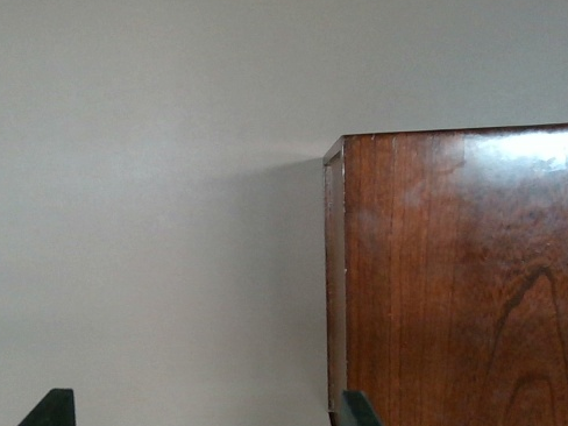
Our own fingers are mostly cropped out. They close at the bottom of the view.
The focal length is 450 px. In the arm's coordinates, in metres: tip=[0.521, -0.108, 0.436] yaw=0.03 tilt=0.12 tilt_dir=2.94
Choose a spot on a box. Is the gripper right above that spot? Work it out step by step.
Box: pixel (470, 309)
Where the gripper would land: (267, 269)
Gap right in the image ~ 0.179 m
Gap up in the image ~ -0.009 m
Image right, in the arm's axes = (cos(yaw), sin(yaw)) = (cos(0.03), sin(0.03)) = (1.000, 0.030)
Image up, in the arm's axes = (-sin(yaw), cos(yaw)) = (-0.030, 1.000)
Move = gap right * image right + gap up * image up = 0.179 * (1.000, 0.030) + (-0.009) * (-0.030, 1.000) = (0.179, -0.004) m
Goal = tip + move = (0.521, -0.108) + (0.179, -0.004) = (0.700, -0.112) m
Length of the move = sqrt(0.179**2 + (-0.004)**2) = 0.179 m
Lined up (within 0.02 m)? 0.179 >= 0.02, so no
